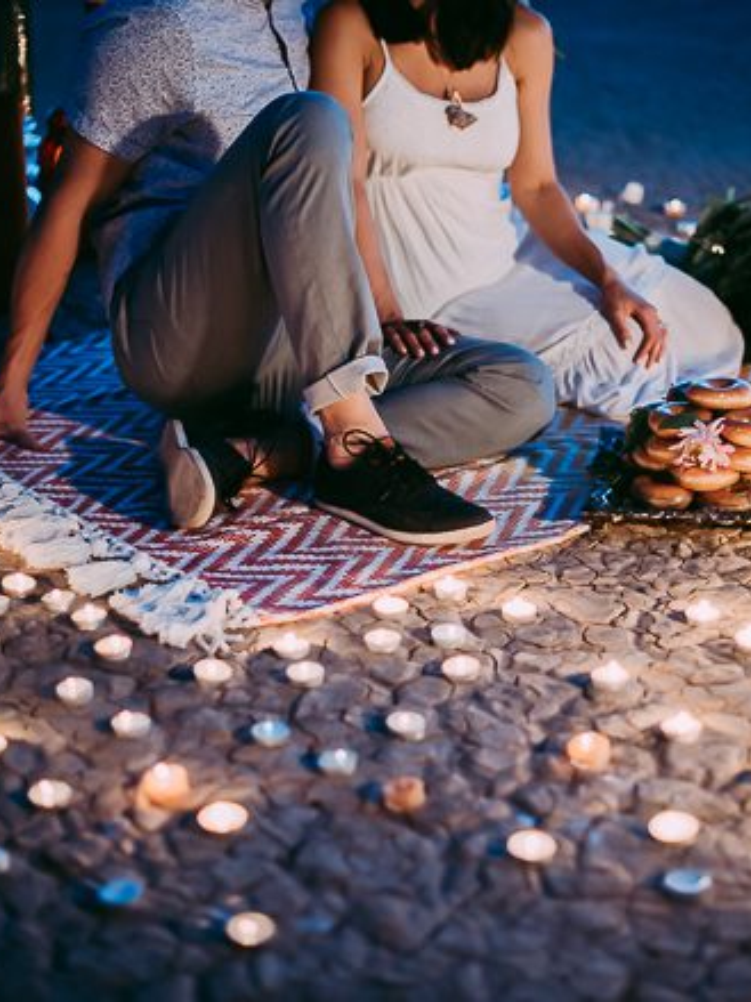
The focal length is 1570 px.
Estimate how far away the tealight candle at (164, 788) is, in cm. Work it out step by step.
Endpoints: (137, 787), (191, 787)
Physical size: about 6.8 cm
Size in the image = 191 - 137 = 54 px
Depth = focal length * physical size / size in the image = 1570 * 6.8 / 54 = 197.7 cm
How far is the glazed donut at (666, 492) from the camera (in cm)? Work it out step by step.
Endpoints: (631, 485), (692, 502)
Physical size: about 11.2 cm
Size in the image = sqrt((692 - 631)^2 + (502 - 485)^2) = 63 px
Depth = focal length * physical size / size in the image = 1570 * 11.2 / 63 = 279.1 cm
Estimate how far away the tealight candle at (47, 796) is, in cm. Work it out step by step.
Endpoints: (26, 794), (73, 794)
Physical size: about 5.9 cm
Size in the image = 73 - 26 = 47 px
Depth = focal length * physical size / size in the image = 1570 * 5.9 / 47 = 197.1 cm
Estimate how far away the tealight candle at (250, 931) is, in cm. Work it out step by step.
Endpoints: (224, 929), (277, 929)
Physical size: about 5.8 cm
Size in the image = 277 - 224 = 53 px
Depth = focal length * physical size / size in the image = 1570 * 5.8 / 53 = 171.8 cm
